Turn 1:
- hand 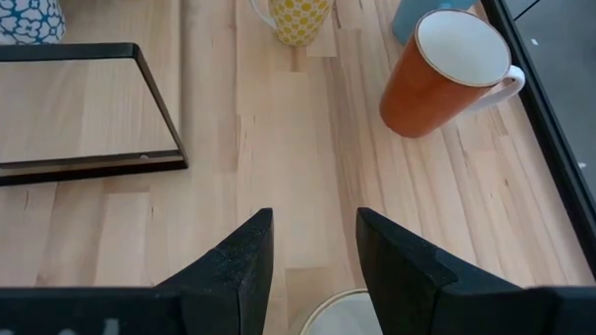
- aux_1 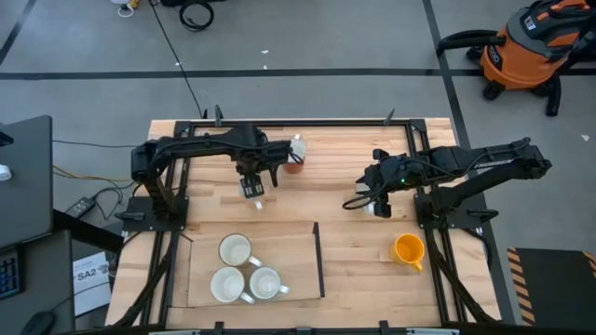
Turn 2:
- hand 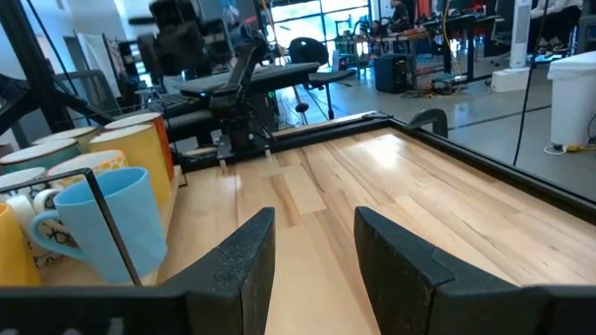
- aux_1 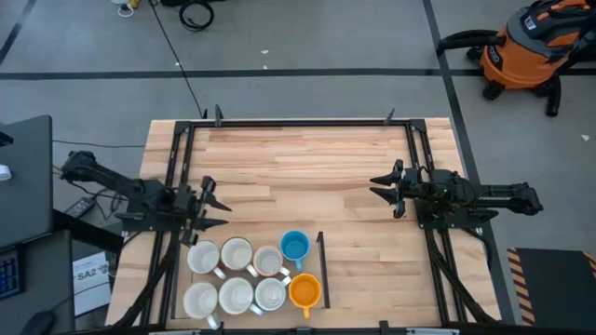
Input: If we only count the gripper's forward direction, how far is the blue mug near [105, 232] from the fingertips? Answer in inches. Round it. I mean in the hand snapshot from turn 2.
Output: approximately 6 inches
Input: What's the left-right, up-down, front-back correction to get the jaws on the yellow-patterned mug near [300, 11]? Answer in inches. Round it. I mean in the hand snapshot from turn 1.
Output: left 0 inches, then up 4 inches, then forward 12 inches
